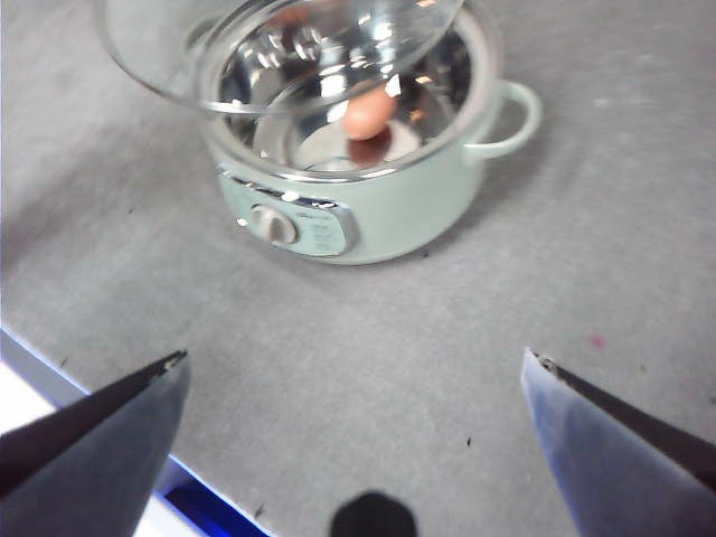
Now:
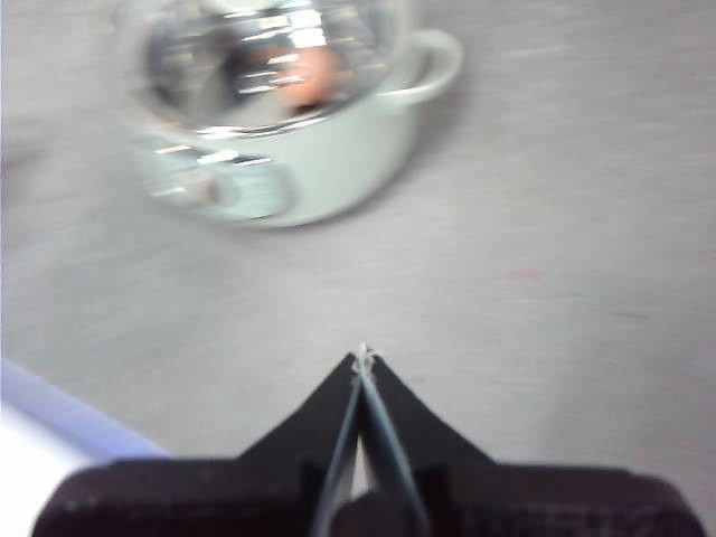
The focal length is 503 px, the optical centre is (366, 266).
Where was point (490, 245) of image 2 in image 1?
[553, 304]
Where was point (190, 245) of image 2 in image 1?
[249, 273]
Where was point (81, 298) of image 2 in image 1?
[141, 316]
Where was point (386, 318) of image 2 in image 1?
[437, 370]
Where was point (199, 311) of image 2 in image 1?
[251, 341]
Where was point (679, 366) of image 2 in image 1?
out of view
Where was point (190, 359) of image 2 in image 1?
[238, 390]
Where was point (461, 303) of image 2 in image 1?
[517, 363]
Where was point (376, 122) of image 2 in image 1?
[445, 173]
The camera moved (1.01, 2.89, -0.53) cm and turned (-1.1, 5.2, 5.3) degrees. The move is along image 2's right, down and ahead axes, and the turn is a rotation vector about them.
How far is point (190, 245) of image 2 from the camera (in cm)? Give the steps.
Match in image 1: (249, 273)
Lens distortion: small
Without the rotation = (249, 273) rotated by (1.1, -5.2, -5.3) degrees = (201, 277)
Shift in y = 277 - 245 = 32 px
Pixels from centre = 277 - 266 = 11 px
Depth = (focal length · move down - pixels from centre · move ahead) / shift = (503 · 2.89 - 11 · (-0.53)) / 32 = (1453.67 - (-5.83)) / 32 = 1459.5 / 32 = 45.6 cm
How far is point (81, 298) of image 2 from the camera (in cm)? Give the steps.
Match in image 1: (141, 316)
Lens distortion: small
Without the rotation = (141, 316) rotated by (1.1, -5.2, -5.3) degrees = (90, 332)
Shift in y = 332 - 298 = 34 px
Pixels from centre = 332 - 266 = 66 px
Depth = (focal length · move down - pixels from centre · move ahead) / shift = (503 · 2.89 - 66 · (-0.53)) / 34 = (1453.67 - (-34.98)) / 34 = 1488.65 / 34 = 43.8 cm
